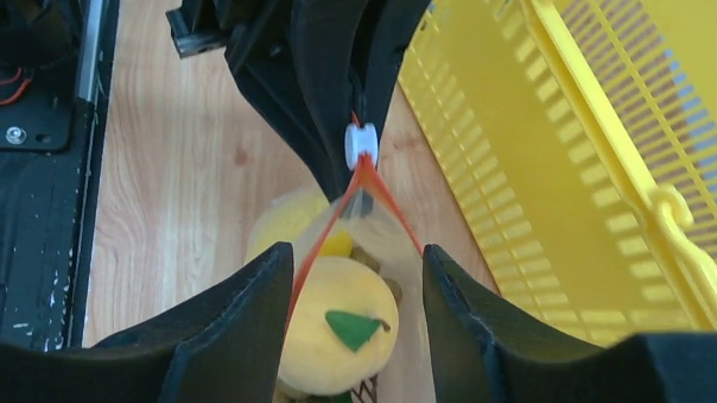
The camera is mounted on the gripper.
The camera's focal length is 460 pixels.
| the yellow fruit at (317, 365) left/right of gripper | Left. |
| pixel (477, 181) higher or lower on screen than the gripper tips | Higher. |
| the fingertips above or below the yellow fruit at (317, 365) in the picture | Above. |
